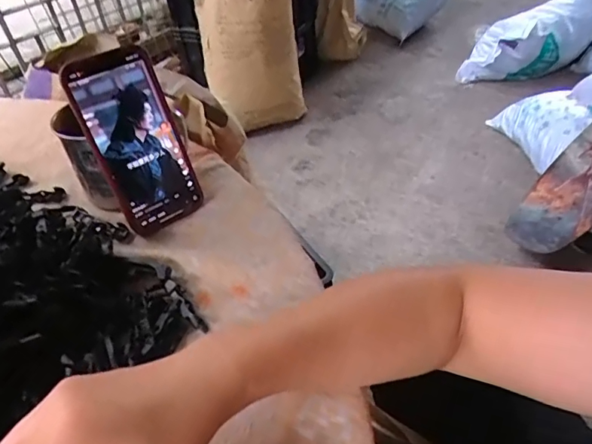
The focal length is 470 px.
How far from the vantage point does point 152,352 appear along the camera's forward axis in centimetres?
34.2

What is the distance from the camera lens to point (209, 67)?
1.402 metres

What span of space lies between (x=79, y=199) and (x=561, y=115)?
1.794 meters

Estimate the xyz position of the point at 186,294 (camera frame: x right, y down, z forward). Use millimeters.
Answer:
(-91, 60, 388)

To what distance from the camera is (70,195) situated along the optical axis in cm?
48.5

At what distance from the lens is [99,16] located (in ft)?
5.496

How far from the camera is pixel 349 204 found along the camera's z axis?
149.2cm

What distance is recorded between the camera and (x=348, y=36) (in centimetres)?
137.8

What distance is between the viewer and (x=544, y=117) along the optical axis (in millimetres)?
1695

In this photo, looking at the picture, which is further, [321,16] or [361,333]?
[321,16]

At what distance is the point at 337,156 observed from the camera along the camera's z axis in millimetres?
1573

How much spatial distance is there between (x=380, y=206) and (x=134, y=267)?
1184 millimetres

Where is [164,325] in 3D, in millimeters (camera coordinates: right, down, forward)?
(-100, 79, 357)

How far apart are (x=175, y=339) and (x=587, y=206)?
148.7cm

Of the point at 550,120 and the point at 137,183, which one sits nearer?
the point at 137,183

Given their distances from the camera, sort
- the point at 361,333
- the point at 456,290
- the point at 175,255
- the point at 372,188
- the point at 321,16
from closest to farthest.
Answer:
the point at 361,333 → the point at 456,290 → the point at 175,255 → the point at 321,16 → the point at 372,188

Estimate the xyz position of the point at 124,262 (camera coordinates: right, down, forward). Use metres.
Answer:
(-0.145, 0.034, 0.398)

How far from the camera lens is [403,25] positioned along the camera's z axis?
142.2 cm

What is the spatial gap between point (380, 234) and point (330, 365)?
1.163 m

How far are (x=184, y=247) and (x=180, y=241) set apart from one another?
0.037 feet

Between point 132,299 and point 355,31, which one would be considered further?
point 355,31

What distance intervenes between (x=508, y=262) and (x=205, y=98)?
1.176 m

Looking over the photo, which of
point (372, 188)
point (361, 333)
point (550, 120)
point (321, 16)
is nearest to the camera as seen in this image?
point (361, 333)
